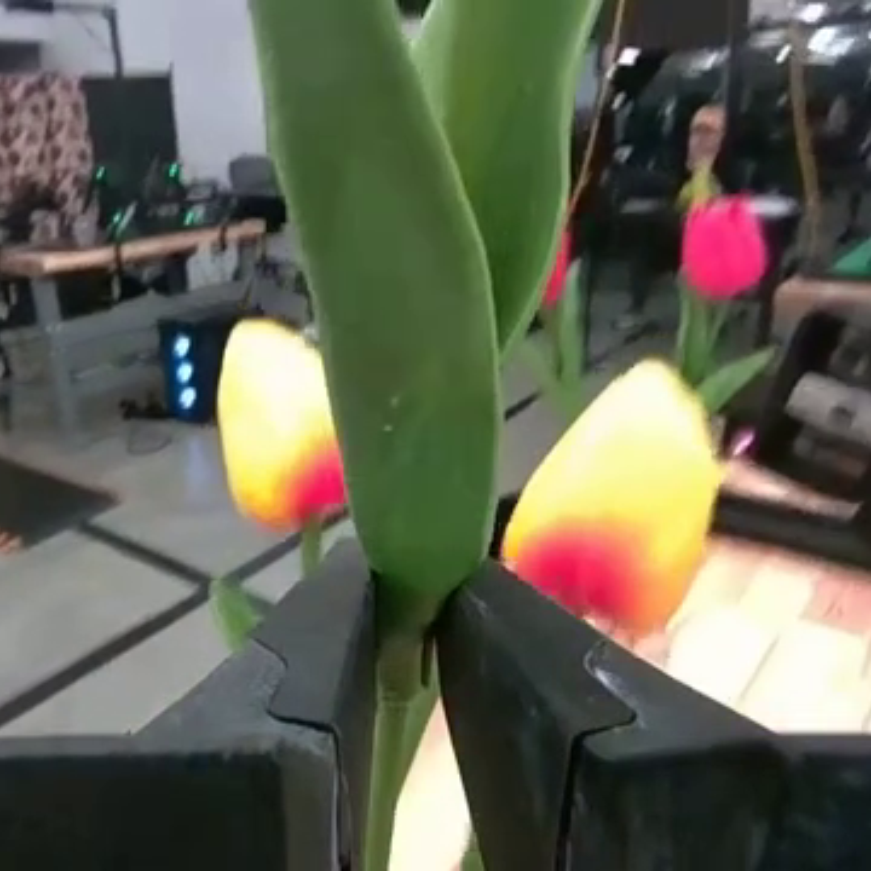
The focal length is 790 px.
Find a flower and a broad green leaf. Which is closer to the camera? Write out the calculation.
Flower: pixel (610, 516), depth ~ 12.4 cm
Broad green leaf: pixel (359, 148), depth ~ 7.1 cm
Compare the depths: 7.1 < 12.4
Answer: broad green leaf
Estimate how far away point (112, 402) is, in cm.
376.1
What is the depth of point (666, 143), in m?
4.375
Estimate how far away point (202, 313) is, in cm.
365.9
